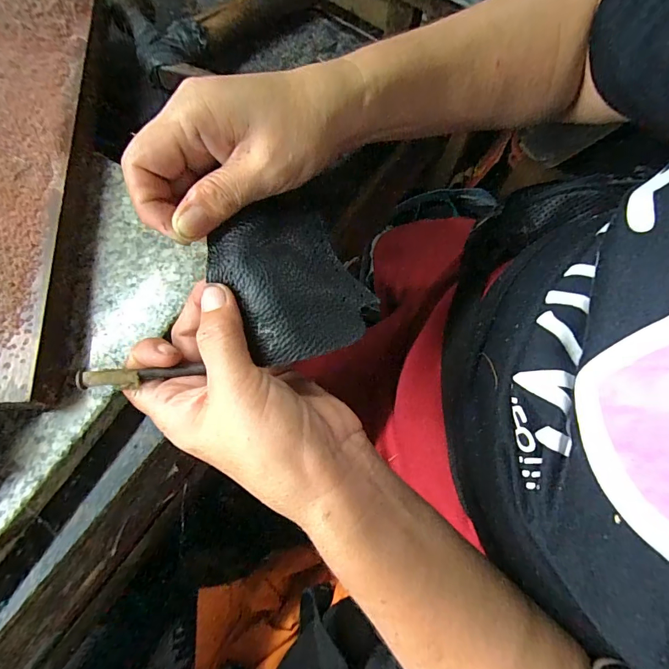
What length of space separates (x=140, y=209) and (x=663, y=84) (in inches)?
11.61

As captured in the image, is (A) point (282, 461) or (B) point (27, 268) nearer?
(A) point (282, 461)

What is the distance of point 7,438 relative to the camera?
0.669ft

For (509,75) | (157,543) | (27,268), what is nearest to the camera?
(27,268)

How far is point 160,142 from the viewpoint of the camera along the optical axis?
17.6 centimetres

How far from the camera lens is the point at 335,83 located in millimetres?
191

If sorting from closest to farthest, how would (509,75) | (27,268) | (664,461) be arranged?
1. (664,461)
2. (27,268)
3. (509,75)

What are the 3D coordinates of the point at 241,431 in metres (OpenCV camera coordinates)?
(-0.038, 0.040, 0.163)

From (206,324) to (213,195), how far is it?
6.2 cm

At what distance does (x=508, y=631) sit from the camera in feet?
0.637

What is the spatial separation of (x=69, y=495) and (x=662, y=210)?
1.094 ft

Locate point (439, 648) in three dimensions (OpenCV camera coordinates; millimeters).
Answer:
(49, 145, 185)

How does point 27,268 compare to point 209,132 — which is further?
point 27,268

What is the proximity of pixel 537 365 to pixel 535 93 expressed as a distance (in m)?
0.179

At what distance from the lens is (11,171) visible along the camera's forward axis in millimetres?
225

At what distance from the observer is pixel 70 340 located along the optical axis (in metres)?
0.215

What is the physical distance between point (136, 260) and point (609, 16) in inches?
12.31

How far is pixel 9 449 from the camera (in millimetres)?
203

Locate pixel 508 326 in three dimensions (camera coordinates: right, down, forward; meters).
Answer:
(0.114, -0.005, 0.262)

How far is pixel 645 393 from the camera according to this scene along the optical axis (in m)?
0.178

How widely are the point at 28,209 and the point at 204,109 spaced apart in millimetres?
123

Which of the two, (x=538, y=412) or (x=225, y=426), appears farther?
(x=538, y=412)

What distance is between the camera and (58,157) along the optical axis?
0.227 meters
